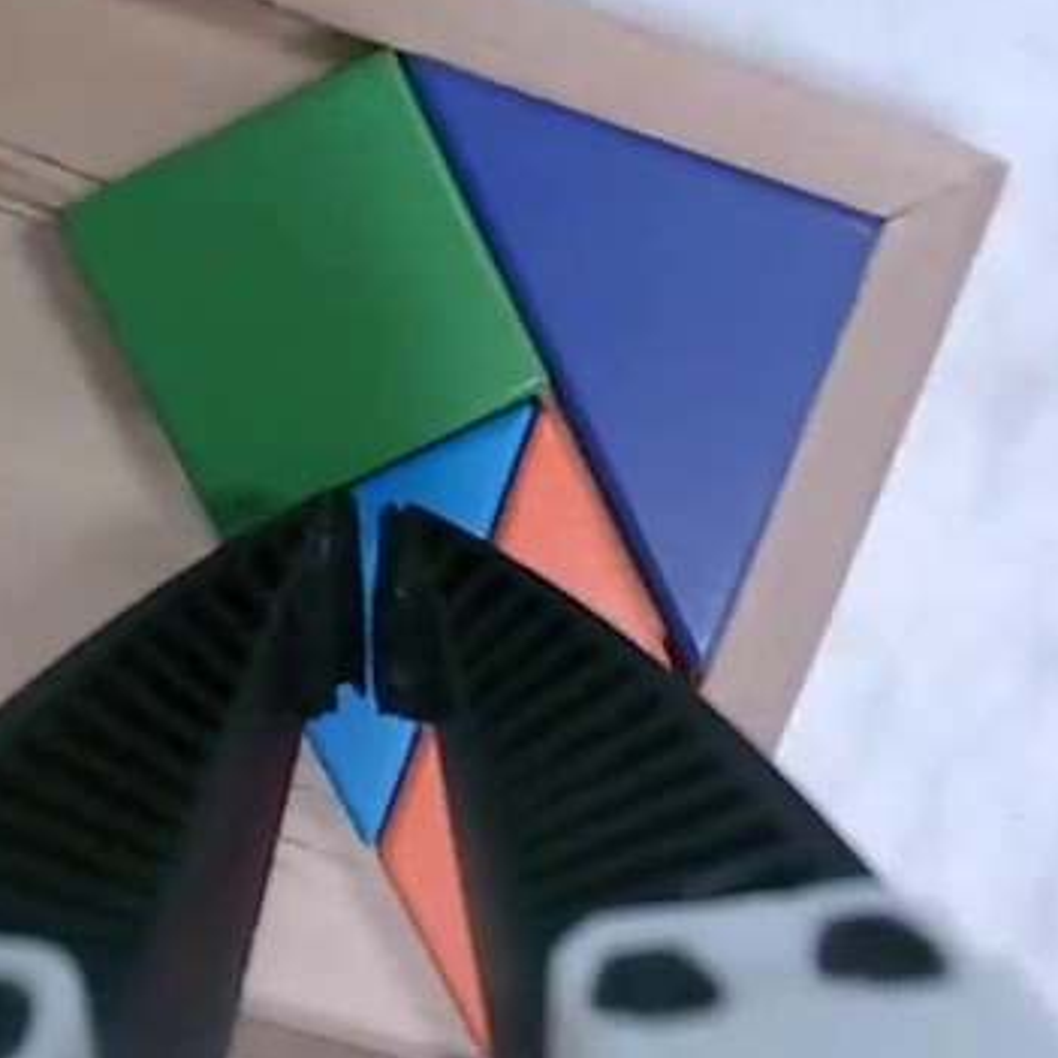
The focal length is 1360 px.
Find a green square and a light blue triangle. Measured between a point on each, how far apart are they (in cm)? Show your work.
Green square: at (299, 287), depth ≈ 12.6 cm
Light blue triangle: at (462, 480), depth ≈ 12.8 cm
Offset across the image ≈ 2.4 cm
Depth offset = 12.8 - 12.6 = 0.2 cm
Straight-line distance = sqrt(offset across the image^2 + depth offset^2) = sqrt(2.4^2 + 0.2^2) = 2.4 cm
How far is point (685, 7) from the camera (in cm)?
13.2
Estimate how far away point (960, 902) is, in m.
0.143
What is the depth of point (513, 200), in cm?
12.6
